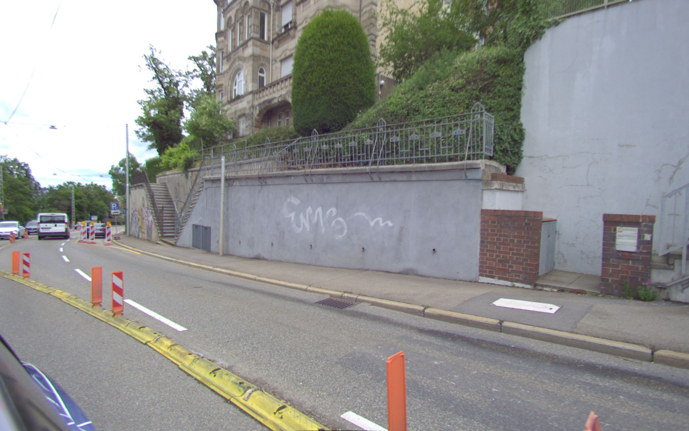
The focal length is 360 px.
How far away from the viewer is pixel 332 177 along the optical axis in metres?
9.84

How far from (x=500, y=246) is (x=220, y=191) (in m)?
11.3

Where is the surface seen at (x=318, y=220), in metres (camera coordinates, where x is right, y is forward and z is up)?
(-0.59, 10.34, -0.18)

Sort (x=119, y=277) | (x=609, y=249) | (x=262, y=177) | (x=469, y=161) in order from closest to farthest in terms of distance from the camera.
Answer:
1. (x=609, y=249)
2. (x=469, y=161)
3. (x=119, y=277)
4. (x=262, y=177)

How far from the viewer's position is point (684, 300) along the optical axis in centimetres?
527

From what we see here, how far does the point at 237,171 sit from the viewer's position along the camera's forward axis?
45.9 ft

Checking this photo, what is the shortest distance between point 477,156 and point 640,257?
3333 mm

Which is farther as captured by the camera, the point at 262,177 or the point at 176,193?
the point at 176,193

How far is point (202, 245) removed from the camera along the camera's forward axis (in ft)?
53.5

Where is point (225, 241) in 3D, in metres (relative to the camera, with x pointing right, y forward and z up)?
(-4.60, 14.45, -1.07)

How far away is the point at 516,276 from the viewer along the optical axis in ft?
22.1

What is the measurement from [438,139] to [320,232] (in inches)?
162

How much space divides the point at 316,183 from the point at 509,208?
5166 millimetres

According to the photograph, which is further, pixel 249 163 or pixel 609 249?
pixel 249 163

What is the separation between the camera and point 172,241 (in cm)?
2125

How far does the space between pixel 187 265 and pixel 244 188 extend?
3.30 meters

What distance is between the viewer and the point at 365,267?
928cm

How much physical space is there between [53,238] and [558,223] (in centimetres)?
3675

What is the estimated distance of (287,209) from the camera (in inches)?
446

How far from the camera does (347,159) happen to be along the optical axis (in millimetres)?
10749

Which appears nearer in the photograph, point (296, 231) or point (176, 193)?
point (296, 231)

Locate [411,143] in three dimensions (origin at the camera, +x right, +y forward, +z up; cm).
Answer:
(177, 884, 170)

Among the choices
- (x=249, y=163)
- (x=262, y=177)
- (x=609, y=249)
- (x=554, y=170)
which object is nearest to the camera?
(x=609, y=249)
